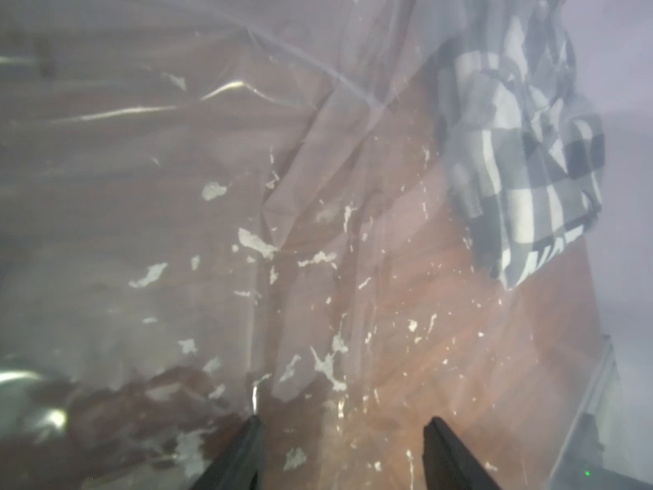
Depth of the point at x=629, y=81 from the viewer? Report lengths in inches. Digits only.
15
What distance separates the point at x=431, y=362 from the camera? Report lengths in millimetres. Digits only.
161
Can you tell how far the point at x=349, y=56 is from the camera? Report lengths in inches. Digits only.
6
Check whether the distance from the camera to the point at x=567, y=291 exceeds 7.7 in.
yes
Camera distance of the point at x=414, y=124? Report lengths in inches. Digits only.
7
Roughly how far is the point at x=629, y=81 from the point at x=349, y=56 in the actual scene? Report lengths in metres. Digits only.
0.50
